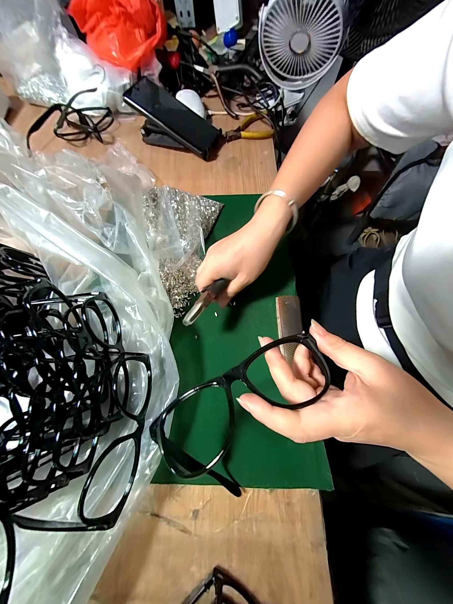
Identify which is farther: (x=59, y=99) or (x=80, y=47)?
(x=59, y=99)

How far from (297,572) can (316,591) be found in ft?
0.070

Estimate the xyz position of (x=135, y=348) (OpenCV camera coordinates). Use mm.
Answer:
(-117, 59, 262)

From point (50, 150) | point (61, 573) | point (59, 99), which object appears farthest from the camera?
point (59, 99)

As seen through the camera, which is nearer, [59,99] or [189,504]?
[189,504]

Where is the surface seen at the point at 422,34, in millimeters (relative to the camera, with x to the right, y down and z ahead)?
(168, -229, 175)

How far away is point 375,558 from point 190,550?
1.126 ft

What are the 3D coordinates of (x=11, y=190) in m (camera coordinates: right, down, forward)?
(-0.257, -0.134, 0.245)

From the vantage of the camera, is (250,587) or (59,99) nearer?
(250,587)

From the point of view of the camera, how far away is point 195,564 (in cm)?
20.6

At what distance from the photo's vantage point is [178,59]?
1.450 feet

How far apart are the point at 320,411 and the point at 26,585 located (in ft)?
0.942

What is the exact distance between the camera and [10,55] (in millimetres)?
467

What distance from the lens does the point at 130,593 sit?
0.201 meters

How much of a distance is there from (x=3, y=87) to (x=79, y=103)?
0.927ft

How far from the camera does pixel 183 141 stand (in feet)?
1.224

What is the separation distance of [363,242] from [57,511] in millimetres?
1480

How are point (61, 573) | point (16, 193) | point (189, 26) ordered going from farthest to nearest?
point (189, 26), point (16, 193), point (61, 573)

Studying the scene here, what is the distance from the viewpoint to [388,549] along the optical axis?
0.344 meters

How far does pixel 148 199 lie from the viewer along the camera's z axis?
12.52 inches

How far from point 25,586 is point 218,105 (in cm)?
74.7

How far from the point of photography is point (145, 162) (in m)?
0.401

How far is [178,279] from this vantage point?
1.007 ft
